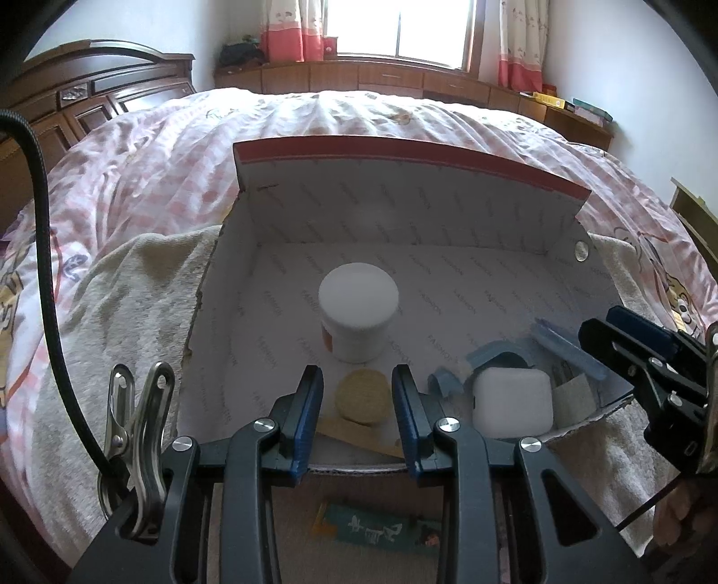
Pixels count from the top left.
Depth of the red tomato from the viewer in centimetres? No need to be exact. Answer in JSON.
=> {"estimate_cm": null}
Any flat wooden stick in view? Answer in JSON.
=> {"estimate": true}
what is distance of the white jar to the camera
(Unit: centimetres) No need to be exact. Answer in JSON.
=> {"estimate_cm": 13}
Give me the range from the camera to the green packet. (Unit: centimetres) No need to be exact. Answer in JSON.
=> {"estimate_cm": 10}
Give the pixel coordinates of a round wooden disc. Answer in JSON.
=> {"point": [362, 398]}
